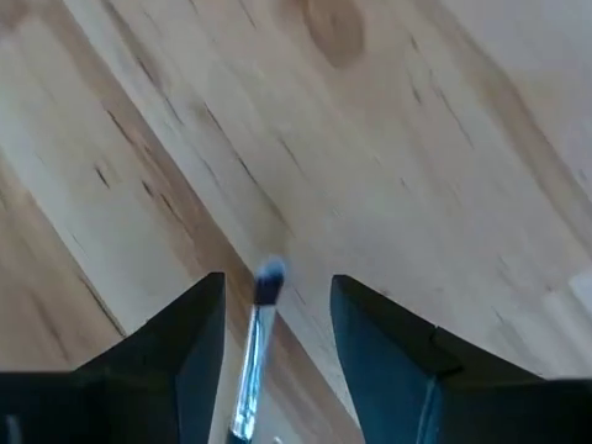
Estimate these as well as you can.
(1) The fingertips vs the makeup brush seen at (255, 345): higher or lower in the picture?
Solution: Higher.
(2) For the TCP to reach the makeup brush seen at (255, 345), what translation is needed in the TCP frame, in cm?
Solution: Left 0.8 centimetres / down 2.3 centimetres / forward 0.8 centimetres.
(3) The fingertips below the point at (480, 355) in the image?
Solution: No.
